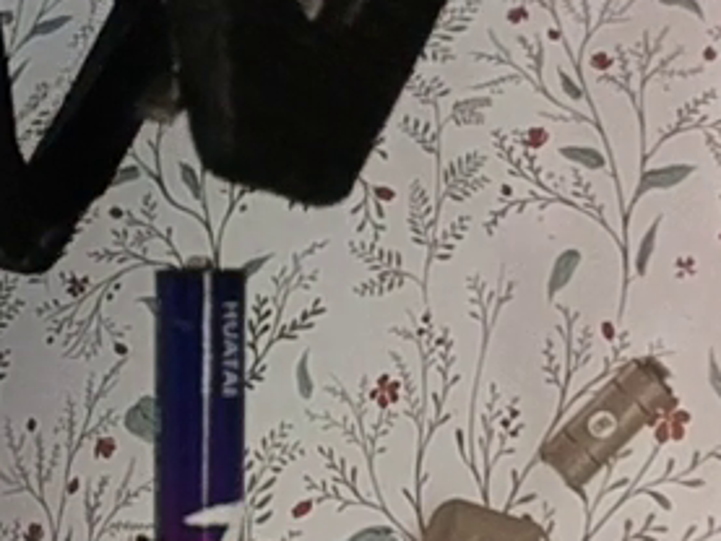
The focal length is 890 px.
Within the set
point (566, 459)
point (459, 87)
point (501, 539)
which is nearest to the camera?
point (501, 539)

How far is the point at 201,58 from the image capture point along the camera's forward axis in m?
0.070

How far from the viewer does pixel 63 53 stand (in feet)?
1.822

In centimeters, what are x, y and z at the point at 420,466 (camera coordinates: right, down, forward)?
(2.7, 8.3, 37.2)

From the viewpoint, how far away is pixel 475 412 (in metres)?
0.376

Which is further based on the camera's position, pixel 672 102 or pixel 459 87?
pixel 459 87

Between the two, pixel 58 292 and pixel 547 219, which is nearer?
pixel 547 219

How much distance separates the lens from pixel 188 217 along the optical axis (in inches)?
18.22

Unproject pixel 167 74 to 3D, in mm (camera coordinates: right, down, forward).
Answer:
(-30, -31, 134)

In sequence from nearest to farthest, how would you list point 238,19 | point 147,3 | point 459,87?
point 238,19, point 147,3, point 459,87

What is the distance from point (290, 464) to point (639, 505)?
14.9 cm

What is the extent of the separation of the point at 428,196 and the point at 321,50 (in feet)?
1.168

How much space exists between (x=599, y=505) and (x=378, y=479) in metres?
0.093

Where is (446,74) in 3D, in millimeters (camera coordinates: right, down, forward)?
(47, -102, 461)

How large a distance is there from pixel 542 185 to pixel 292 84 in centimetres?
35.6

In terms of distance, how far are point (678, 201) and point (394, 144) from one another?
0.477 feet

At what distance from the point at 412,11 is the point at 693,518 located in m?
0.305

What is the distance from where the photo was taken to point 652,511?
337mm

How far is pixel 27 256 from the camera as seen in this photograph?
11.4 cm

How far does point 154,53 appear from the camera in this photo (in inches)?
5.23

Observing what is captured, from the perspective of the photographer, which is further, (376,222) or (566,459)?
(376,222)

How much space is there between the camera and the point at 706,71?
0.418 meters

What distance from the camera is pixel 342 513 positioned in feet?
1.214
